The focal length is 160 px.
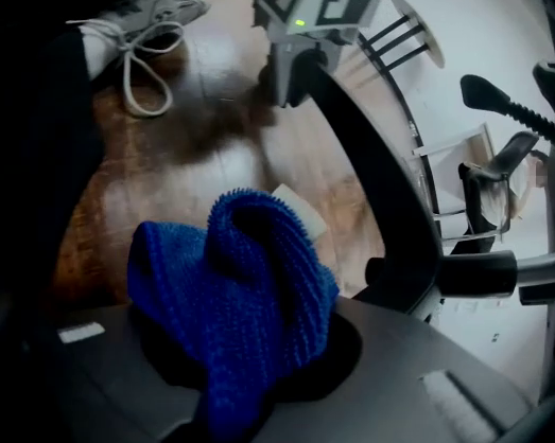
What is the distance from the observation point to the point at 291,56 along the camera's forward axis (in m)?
0.129

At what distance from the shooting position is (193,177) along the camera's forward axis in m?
0.156

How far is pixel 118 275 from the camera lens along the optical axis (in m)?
0.106

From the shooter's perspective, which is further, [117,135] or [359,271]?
[359,271]

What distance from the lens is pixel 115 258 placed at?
0.106 m

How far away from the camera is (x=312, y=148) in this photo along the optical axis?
0.919 ft

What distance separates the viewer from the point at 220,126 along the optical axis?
17.7 centimetres

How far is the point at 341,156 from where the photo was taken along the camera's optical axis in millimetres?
338

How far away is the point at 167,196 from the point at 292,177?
17.6 centimetres

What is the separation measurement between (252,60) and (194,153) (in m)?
0.241

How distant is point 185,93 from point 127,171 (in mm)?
126

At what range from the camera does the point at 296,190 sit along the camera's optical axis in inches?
9.65

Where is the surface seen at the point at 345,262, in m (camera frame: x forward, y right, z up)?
(0.310, 0.134, -0.081)

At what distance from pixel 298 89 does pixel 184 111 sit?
158 millimetres

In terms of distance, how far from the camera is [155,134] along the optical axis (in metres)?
0.130

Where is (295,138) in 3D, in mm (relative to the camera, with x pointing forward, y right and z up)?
(257, 34, 142)

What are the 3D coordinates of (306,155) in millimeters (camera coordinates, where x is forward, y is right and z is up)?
(267, 52, 114)

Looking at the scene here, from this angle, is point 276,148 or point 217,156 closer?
point 217,156

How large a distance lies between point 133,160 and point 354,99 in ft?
0.801

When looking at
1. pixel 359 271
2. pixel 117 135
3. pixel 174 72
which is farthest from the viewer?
pixel 359 271

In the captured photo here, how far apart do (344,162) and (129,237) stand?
0.399m

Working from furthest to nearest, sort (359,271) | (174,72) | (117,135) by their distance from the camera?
(359,271)
(174,72)
(117,135)

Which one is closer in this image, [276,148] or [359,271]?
[276,148]
